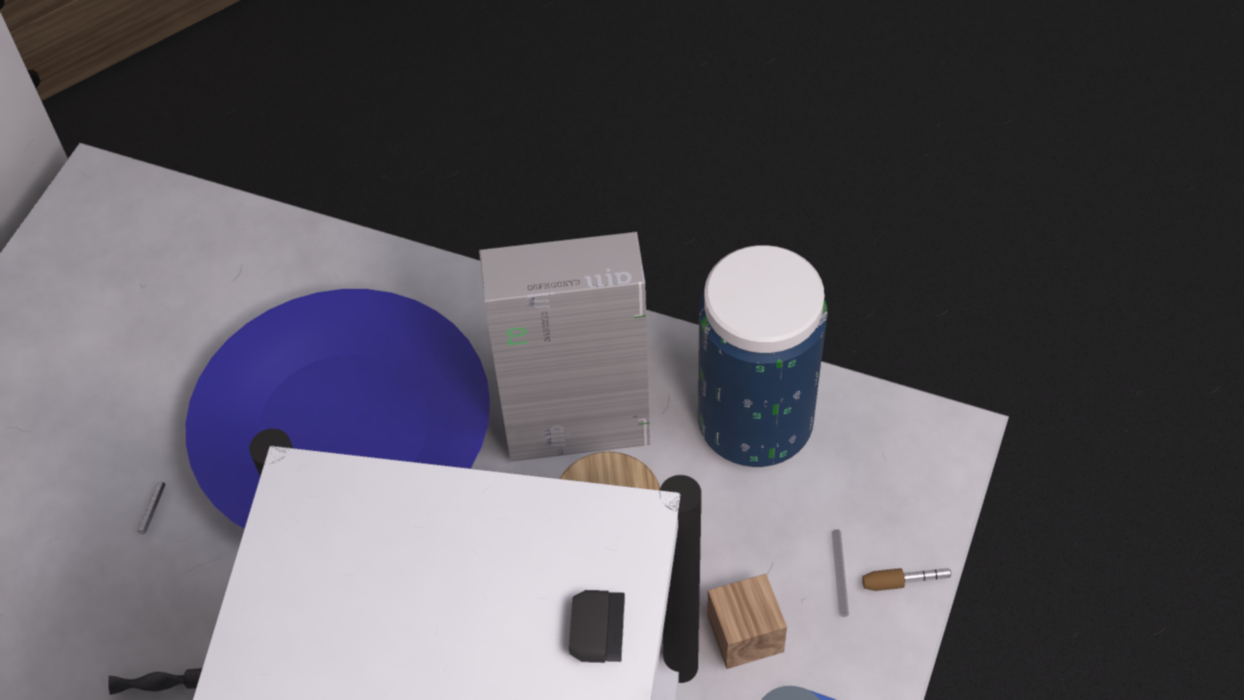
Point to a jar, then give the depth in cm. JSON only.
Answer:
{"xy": [760, 354], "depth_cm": 100.2}

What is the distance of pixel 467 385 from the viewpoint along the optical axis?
113.2cm

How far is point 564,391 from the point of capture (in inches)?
41.53

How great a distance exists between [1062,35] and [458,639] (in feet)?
5.408

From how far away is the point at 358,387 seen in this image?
1149mm

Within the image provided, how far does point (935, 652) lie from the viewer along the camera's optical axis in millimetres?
1035

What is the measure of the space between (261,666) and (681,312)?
1.227m

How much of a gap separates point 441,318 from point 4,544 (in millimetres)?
316

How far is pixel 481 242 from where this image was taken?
6.770 ft

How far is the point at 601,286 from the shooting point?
0.970m

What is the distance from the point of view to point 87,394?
45.55 inches

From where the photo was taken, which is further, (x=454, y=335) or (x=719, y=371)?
(x=454, y=335)

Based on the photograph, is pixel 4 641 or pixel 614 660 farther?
pixel 4 641

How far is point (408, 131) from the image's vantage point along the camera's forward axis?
216.7 cm

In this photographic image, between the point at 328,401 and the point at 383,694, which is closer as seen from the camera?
the point at 383,694

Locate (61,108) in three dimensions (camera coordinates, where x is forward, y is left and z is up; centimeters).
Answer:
(220.5, 72.4, 31.2)

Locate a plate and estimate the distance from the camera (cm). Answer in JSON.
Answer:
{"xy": [337, 390], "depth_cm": 114.8}

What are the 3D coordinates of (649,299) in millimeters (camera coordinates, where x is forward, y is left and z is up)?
(2009, -33, 59)

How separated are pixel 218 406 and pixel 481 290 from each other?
198 mm
